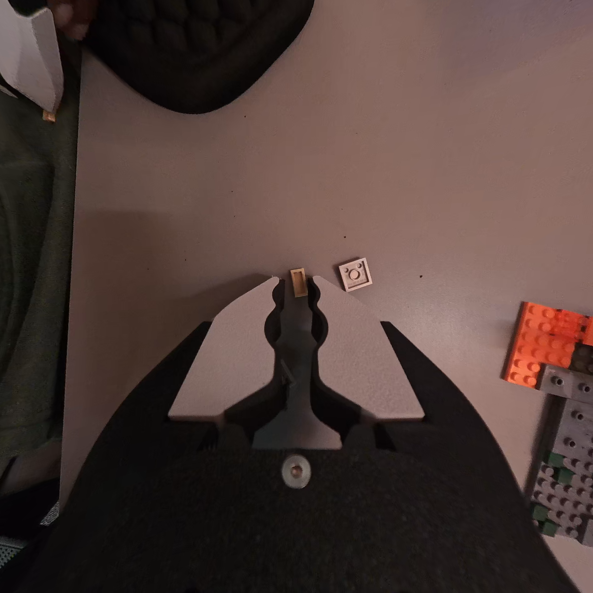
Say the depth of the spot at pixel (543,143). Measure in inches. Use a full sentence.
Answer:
In camera coordinates, the spot at pixel (543,143) has a depth of 5.7 inches.
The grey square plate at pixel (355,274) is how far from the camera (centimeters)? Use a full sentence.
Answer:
The grey square plate at pixel (355,274) sits 14.5 centimeters from the camera.
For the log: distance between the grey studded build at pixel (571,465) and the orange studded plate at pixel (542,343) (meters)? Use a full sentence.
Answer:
The grey studded build at pixel (571,465) and the orange studded plate at pixel (542,343) are 0.075 meters apart.
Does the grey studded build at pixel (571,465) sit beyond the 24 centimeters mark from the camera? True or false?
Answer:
False.
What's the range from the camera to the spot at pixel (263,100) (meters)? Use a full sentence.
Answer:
The distance between the lens and the spot at pixel (263,100) is 0.144 meters.
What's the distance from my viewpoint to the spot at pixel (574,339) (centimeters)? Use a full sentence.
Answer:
From where the picture was taken, the spot at pixel (574,339) is about 14.2 centimeters away.
